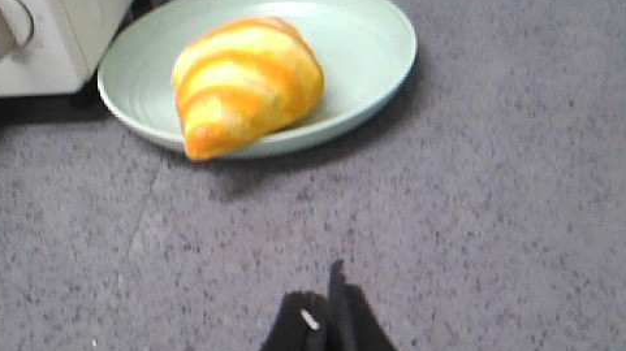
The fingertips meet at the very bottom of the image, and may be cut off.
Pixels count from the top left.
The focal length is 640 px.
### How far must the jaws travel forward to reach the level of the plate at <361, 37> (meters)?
0.335 meters

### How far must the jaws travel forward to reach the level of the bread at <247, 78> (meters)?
0.212 meters

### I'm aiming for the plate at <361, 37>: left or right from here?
Right

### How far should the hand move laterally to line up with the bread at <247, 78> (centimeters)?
Left: 3.6 centimeters

